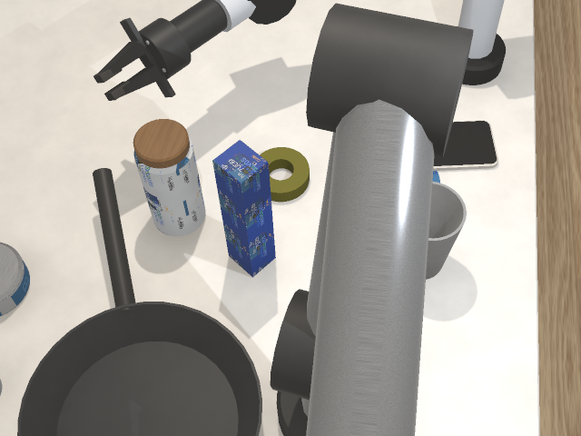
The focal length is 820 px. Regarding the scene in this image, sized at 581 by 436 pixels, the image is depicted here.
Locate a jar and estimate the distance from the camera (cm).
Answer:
[170,176], 86.5 cm

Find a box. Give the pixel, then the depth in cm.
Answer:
(246, 206), 81.9 cm

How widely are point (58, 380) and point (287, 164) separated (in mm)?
369

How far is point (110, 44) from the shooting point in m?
1.147

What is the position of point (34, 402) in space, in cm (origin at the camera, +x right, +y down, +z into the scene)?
(-25.7, 18.5, 82.2)

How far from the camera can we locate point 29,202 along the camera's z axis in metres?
1.001

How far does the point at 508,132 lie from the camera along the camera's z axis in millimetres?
1042

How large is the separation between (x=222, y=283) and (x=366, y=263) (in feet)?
1.387

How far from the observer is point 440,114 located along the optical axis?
547 mm

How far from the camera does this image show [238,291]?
0.925 metres

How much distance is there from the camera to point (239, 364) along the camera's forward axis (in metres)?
0.843

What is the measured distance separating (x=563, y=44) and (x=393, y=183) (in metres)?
1.735

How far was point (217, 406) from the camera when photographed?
0.846 m

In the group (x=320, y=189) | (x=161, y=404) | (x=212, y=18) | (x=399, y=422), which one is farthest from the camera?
(x=320, y=189)

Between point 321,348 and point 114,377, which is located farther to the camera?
point 114,377

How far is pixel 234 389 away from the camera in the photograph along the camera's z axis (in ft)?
2.796

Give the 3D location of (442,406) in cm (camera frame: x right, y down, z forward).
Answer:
(15.7, 19.4, 84.5)

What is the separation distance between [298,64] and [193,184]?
298mm

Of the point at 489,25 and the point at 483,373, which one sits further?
the point at 489,25
